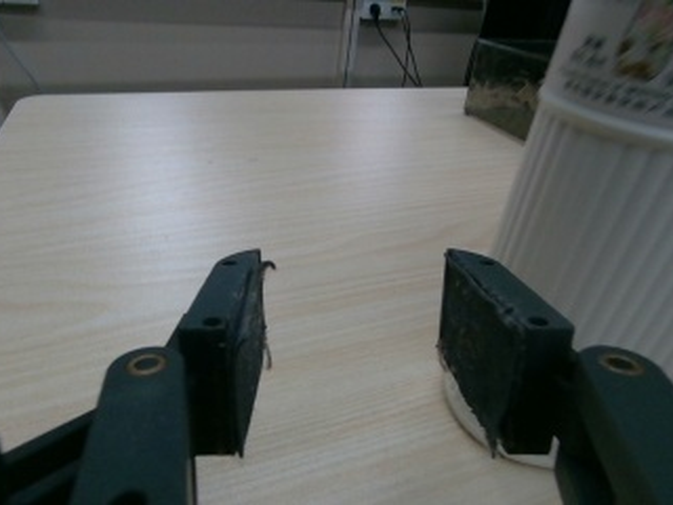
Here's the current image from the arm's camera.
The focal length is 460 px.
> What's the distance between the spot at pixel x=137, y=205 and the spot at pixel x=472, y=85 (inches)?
14.9 in
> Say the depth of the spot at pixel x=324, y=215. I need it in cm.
30.2 cm
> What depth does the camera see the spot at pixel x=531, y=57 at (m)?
0.427 m
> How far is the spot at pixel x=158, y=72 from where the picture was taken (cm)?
157.4 cm
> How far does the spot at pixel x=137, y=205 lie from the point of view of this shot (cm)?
29.2 cm
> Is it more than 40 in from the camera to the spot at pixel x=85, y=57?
Yes
